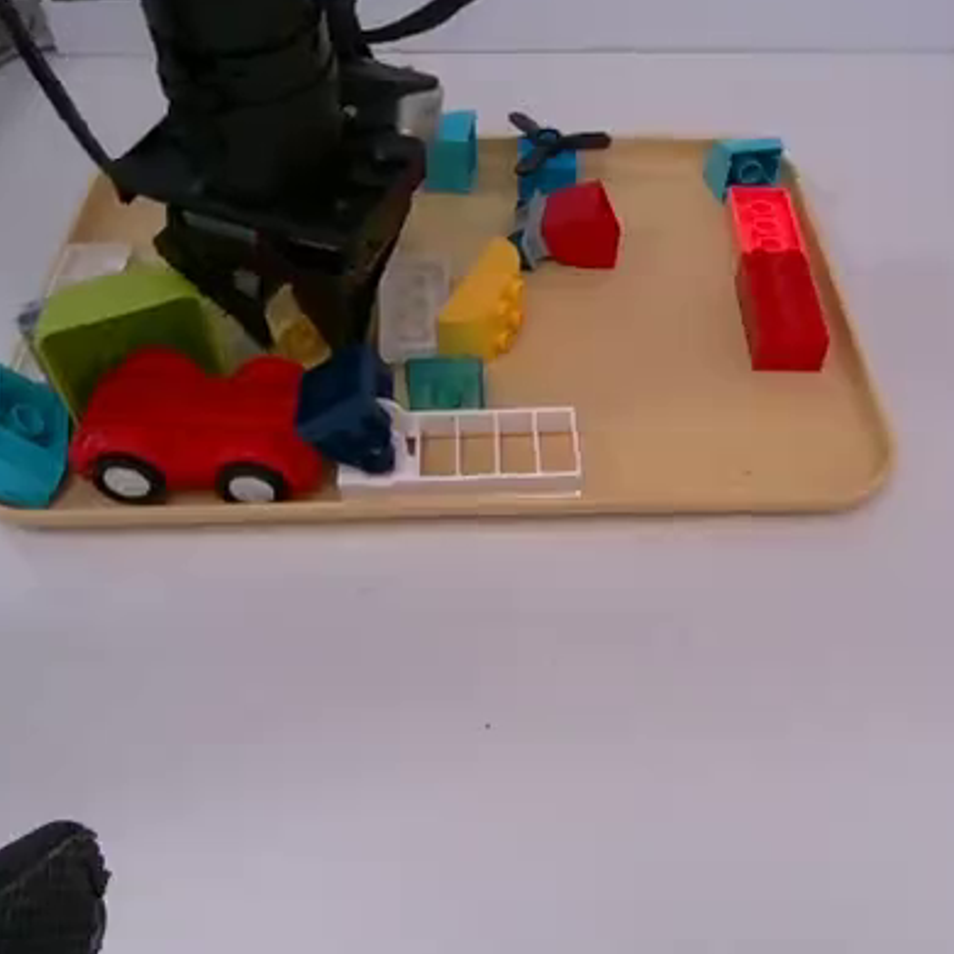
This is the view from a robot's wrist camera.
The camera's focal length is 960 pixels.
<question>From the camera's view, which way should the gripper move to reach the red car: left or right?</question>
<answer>left</answer>
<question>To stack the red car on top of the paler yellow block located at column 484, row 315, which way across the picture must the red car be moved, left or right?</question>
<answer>right</answer>
